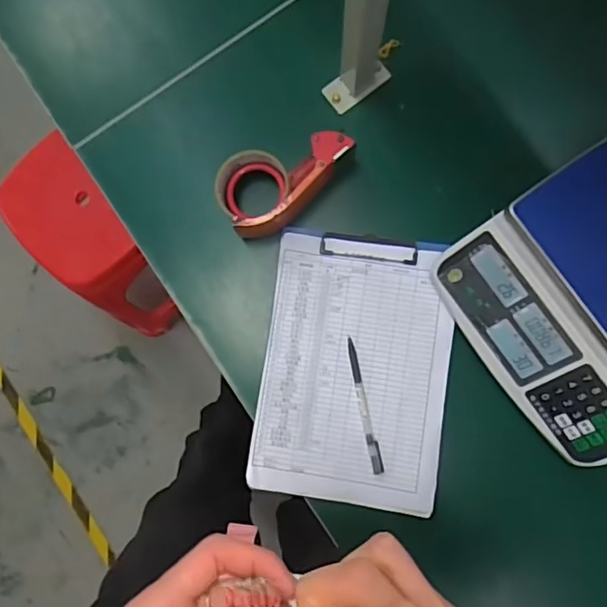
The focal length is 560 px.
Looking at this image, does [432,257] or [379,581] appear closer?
[379,581]

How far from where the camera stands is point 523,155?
672 mm

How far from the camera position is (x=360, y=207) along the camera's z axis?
0.680 m

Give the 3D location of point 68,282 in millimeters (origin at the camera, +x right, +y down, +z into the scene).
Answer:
(-437, -39, 1035)

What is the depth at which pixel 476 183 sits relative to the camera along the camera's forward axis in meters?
0.671

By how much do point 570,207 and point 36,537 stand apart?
1467 mm

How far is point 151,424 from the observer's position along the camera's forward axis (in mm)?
1461

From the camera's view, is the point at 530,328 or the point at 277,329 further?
the point at 277,329

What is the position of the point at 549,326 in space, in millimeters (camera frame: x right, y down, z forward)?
(253, 24, 573)

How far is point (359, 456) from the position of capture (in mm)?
646

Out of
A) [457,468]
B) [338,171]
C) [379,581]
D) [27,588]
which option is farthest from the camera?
[27,588]

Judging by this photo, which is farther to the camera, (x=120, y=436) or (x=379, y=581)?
(x=120, y=436)

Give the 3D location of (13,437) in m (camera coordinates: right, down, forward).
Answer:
(-0.756, 0.351, 1.456)

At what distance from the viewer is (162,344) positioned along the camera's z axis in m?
1.472

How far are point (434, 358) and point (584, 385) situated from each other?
158 mm

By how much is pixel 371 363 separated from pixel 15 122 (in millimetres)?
1474

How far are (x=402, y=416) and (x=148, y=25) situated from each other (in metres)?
0.588

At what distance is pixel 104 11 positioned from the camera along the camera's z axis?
0.723 metres

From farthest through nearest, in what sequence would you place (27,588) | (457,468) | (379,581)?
1. (27,588)
2. (457,468)
3. (379,581)

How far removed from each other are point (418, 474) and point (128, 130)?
1.812ft

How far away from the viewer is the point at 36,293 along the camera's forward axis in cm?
151.4

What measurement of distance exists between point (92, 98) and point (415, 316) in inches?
19.28

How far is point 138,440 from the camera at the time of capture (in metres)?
1.454
